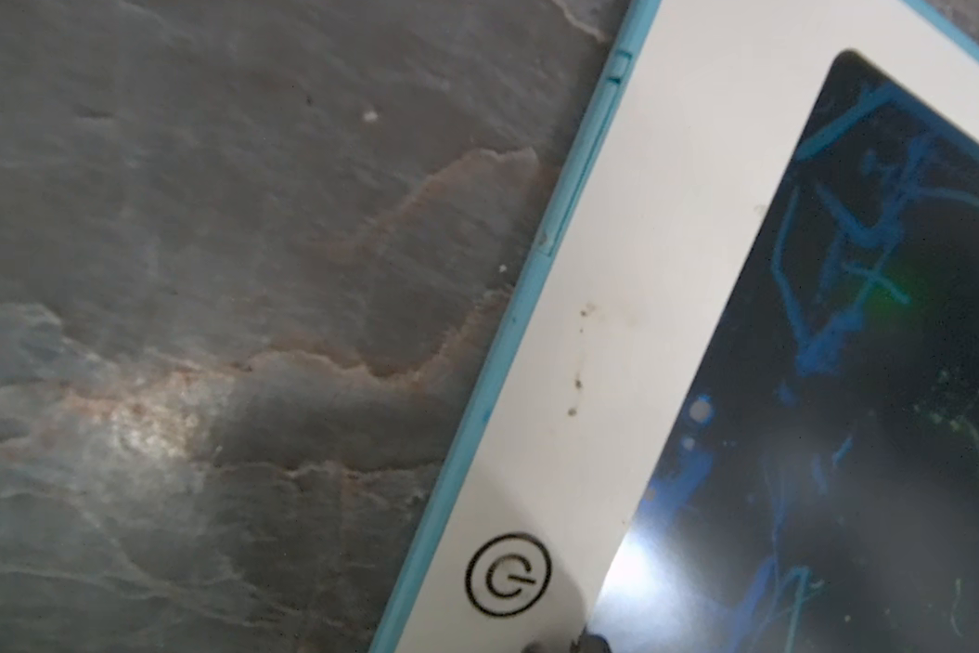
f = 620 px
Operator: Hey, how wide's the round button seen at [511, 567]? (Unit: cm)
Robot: Somewhere near 1.3 cm.
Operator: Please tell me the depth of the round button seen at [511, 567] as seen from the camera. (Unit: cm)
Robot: It's about 9.0 cm away.
